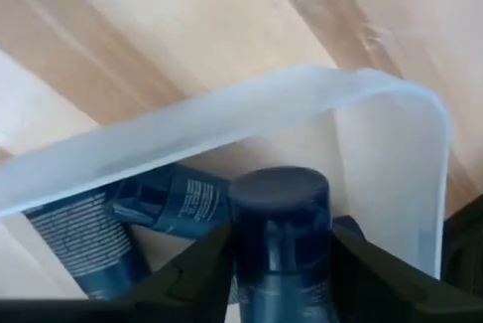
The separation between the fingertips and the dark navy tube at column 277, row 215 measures 0.032 m.
